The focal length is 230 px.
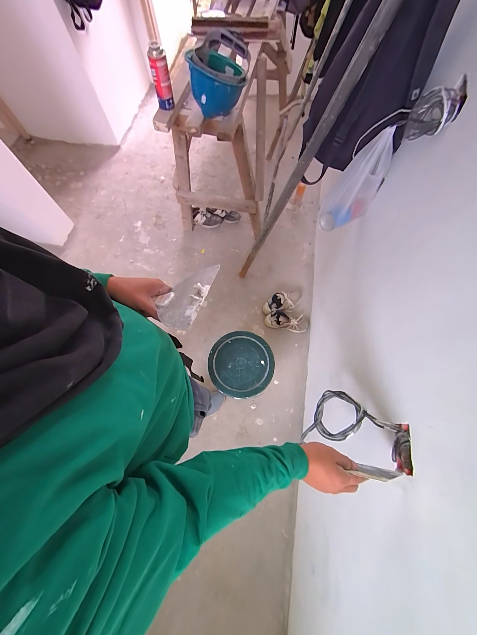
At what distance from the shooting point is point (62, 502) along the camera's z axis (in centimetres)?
13.8

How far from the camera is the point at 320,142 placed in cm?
78.5

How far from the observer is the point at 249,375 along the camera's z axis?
3.451 ft

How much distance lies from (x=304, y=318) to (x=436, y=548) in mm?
1092

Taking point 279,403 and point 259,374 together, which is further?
point 279,403

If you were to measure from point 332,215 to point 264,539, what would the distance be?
143.5 centimetres

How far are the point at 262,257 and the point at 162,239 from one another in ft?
2.510

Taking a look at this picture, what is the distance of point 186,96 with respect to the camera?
105.3 centimetres

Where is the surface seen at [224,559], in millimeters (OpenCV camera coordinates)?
(-64, 1118, 1046)

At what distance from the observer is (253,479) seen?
368 millimetres

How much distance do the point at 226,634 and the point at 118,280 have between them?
1.505 meters

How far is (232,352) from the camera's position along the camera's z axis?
1.097 metres

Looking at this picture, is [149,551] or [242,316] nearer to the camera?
[149,551]

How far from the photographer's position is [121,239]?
1773 mm

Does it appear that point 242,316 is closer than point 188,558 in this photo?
No

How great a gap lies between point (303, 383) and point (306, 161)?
3.422 feet

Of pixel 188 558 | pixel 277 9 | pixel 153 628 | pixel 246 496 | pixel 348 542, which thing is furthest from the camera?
pixel 277 9

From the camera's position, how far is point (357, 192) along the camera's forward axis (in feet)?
2.552

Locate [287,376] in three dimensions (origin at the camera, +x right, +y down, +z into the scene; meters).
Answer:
(0.287, 0.344, 1.350)

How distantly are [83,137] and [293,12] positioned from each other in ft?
6.024

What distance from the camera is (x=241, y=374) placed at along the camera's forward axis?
3.461 feet

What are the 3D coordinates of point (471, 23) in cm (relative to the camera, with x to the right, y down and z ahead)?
(69.9, -88.2, 72.5)

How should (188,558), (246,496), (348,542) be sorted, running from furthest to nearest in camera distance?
(348,542) > (246,496) > (188,558)
